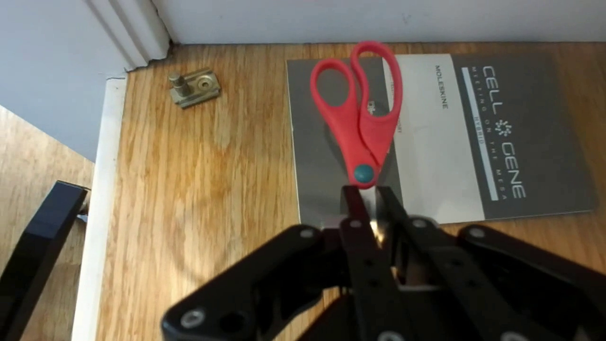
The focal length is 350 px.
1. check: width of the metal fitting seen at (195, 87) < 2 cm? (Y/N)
N
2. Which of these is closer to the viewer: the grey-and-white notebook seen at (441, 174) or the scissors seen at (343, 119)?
the scissors
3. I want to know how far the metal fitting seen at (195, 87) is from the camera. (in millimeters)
about 254 mm
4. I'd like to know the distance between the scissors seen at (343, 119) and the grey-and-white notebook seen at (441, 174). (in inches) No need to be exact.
about 4 in
